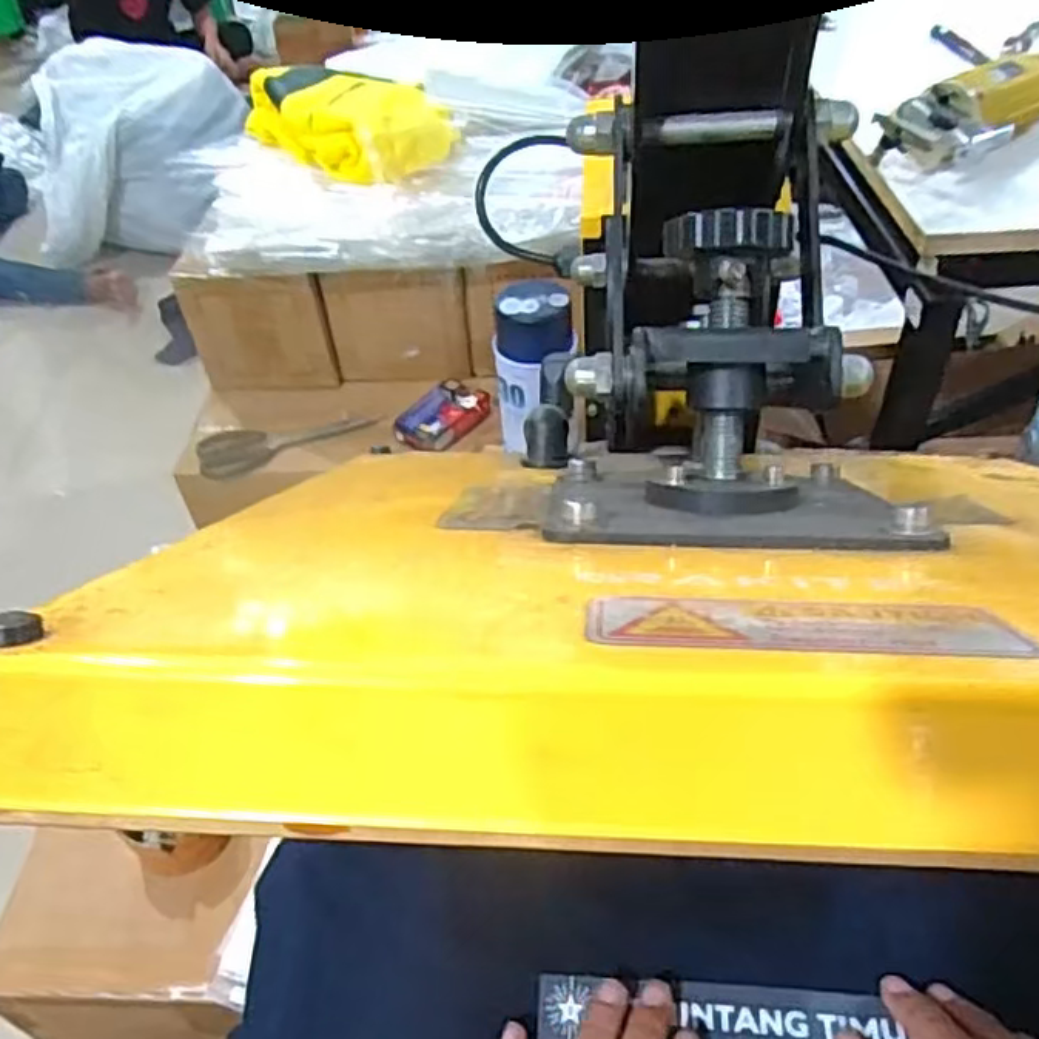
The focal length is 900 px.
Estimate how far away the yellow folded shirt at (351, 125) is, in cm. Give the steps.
Edges: (249, 95), (459, 138)
True size parallel to the image plane ≈ 22.3 cm
Size in pixels = √((459 − 249)² + (138 − 95)²) = 214 px
Depth = focal length × true size ÷ size in pixels = 900 × 22.3 ÷ 214 = 93.8 cm
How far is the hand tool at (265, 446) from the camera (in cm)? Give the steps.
Edges: (195, 457), (378, 421)
True size parallel to the image plane ≈ 20.0 cm
Size in pixels = √((378 − 195)² + (457 − 421)²) = 187 px
Depth = focal length × true size ÷ size in pixels = 900 × 20.0 ÷ 187 = 96.3 cm
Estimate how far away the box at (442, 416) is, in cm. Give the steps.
Edges: (405, 446), (478, 388)
True size parallel to the image plane ≈ 9.9 cm
Size in pixels = √((478 − 405)² + (446 − 388)²) = 93 px
Depth = focal length × true size ÷ size in pixels = 900 × 9.9 ÷ 93 = 95.8 cm
